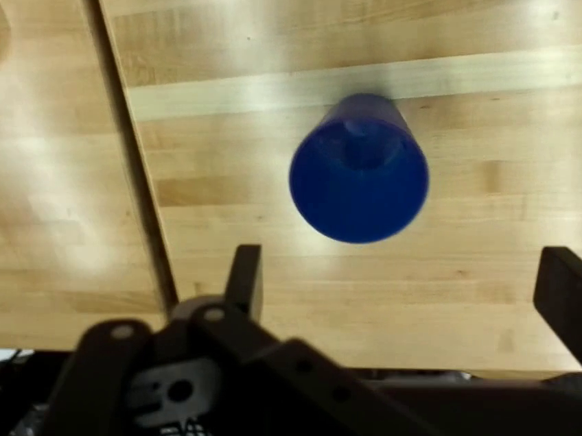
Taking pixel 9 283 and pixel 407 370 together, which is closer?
pixel 407 370

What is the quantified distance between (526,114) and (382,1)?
129mm

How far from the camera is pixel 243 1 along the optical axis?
35.2 cm

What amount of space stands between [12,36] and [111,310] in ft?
0.871

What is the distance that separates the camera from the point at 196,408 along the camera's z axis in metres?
0.115

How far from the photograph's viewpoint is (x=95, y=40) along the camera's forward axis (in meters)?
0.387

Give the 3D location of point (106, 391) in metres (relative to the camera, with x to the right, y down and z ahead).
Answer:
(-0.032, 0.031, 0.090)

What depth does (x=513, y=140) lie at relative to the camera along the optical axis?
36.2 centimetres

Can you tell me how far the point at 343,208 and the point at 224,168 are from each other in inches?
5.99

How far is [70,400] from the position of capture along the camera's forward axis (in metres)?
0.088

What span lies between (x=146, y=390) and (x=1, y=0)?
15.33 inches

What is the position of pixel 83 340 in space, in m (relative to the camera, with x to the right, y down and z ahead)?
(-0.042, 0.025, 0.105)

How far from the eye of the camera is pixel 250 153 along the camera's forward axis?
1.331ft

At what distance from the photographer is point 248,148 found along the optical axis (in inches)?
15.90

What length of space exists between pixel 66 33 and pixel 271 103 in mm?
164

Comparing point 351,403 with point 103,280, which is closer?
point 351,403

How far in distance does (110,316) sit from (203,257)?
0.443 feet

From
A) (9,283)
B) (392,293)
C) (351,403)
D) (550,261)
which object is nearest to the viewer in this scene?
(351,403)

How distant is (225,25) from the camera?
0.362m

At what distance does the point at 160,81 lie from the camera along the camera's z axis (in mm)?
392

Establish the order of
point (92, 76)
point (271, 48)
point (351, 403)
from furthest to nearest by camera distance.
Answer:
1. point (92, 76)
2. point (271, 48)
3. point (351, 403)

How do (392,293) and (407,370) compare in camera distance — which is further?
(407,370)

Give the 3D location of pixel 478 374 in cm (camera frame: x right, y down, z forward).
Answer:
(17.8, 14.9, 47.4)
